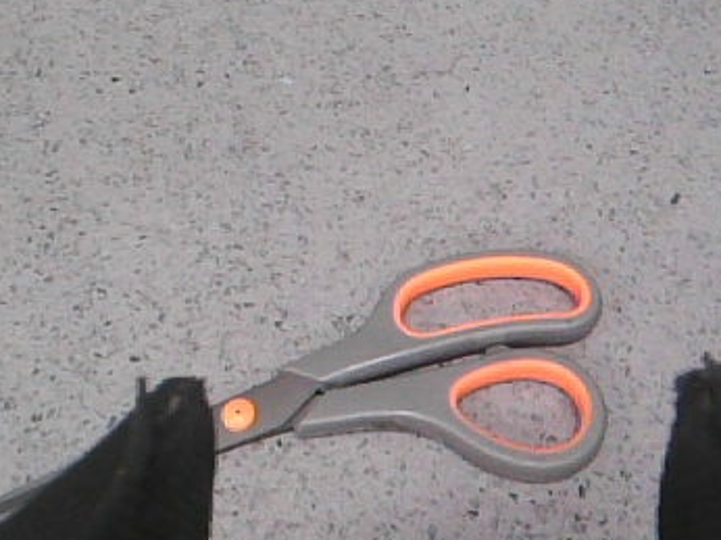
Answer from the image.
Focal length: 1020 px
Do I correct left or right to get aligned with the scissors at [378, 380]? left
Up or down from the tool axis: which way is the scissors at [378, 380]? down
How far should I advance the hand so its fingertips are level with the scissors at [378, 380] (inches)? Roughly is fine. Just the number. 7
